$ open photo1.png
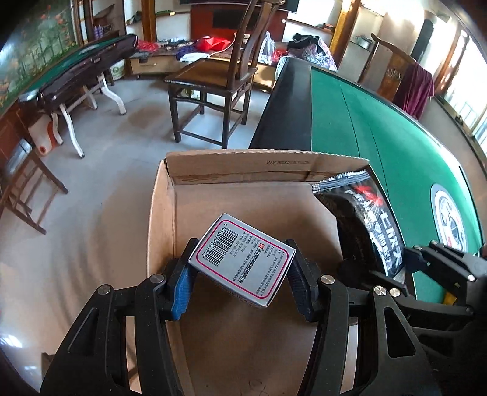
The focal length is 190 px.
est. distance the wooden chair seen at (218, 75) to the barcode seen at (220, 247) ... 102.9cm
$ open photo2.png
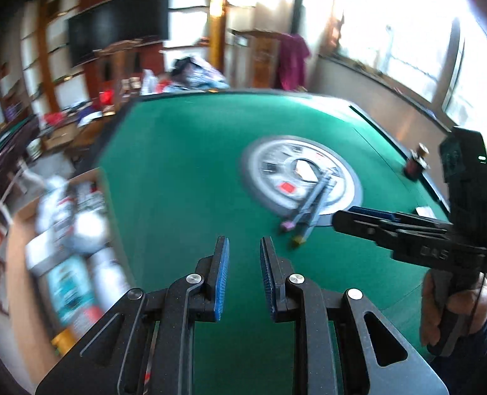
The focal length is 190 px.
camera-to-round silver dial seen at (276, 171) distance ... 32.5cm
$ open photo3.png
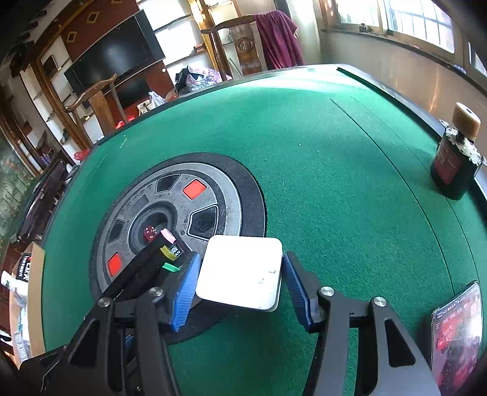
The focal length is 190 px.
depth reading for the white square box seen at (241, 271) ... 11.1cm
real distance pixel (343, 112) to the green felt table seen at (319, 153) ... 11.2cm
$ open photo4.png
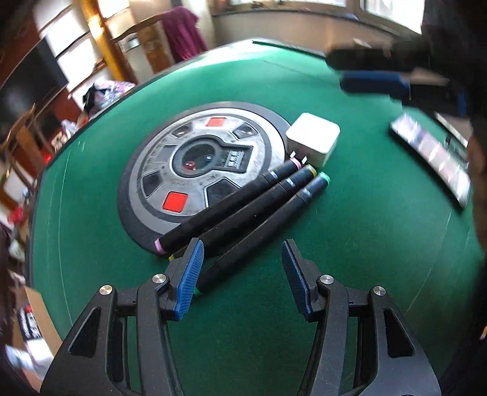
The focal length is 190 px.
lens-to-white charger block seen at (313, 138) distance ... 16.6cm
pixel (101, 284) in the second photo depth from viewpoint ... 13.5cm
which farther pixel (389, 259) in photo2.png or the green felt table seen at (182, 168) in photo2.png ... The green felt table seen at (182, 168) in photo2.png
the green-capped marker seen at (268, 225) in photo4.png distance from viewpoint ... 14.4cm
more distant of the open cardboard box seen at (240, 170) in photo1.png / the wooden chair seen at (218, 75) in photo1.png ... The wooden chair
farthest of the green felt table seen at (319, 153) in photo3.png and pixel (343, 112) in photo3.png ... Pixel (343, 112) in photo3.png
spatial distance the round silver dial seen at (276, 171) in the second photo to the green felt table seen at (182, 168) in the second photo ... 16.0cm
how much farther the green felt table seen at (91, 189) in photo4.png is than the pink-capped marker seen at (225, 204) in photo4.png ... 6.3cm
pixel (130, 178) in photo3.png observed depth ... 25.9cm
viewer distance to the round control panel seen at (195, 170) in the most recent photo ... 19.7cm
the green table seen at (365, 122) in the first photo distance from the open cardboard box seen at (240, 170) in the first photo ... 32.3cm
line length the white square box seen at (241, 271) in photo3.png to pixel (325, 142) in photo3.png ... 16.9cm
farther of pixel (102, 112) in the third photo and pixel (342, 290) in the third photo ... Pixel (102, 112) in the third photo
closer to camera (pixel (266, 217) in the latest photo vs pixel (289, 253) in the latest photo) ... Pixel (289, 253) in the latest photo
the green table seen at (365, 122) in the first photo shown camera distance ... 29.7cm
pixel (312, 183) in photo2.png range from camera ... 31.0cm
